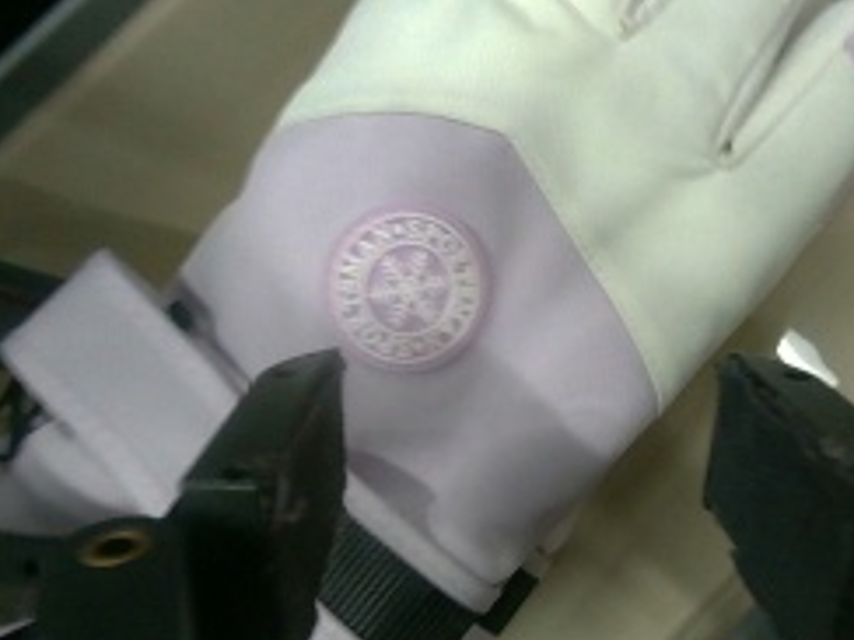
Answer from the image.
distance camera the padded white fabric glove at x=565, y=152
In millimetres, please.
Approx. 137 millimetres
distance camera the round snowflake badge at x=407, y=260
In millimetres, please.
Approx. 135 millimetres
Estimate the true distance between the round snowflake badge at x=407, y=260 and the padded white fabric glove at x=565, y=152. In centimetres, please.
Approx. 3.5 centimetres
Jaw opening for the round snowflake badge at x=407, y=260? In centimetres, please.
Approx. 2.8 centimetres
